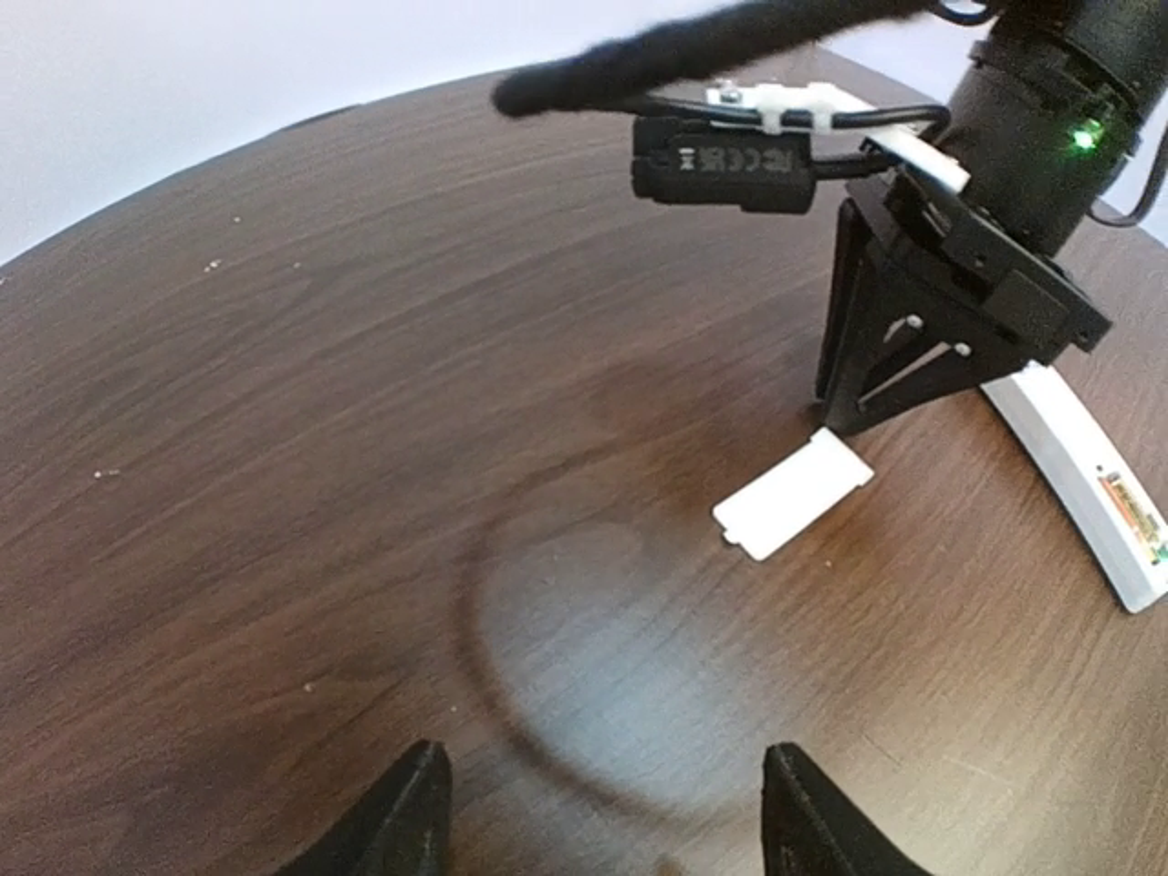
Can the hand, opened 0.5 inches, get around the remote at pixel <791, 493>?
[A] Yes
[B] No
[B]
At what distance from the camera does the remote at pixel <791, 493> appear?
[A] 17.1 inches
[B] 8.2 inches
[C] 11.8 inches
[B]
